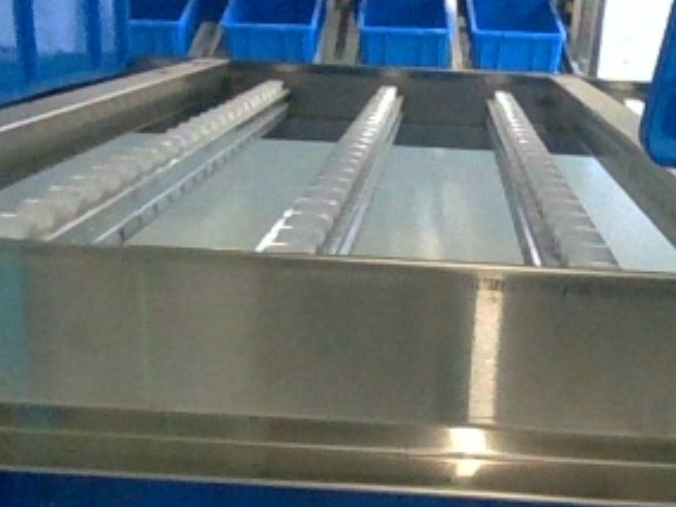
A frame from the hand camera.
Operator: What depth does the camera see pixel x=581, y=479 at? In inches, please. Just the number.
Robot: 13.4
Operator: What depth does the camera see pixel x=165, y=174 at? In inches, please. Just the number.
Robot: 29.4
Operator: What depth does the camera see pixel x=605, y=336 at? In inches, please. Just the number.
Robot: 13.3
